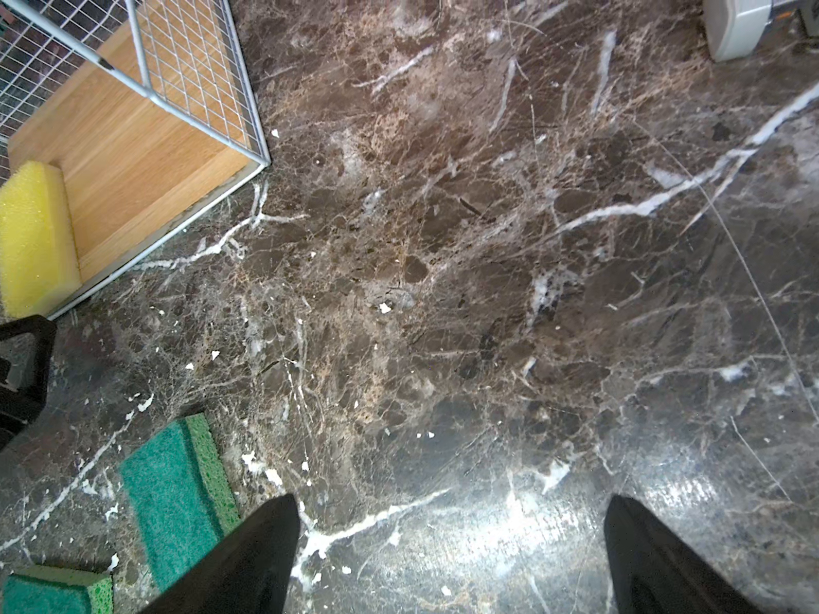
> Let me know if the yellow sponge near column 42, row 284 or the green sponge near column 173, row 474 is nearer to the fingertips.
The green sponge
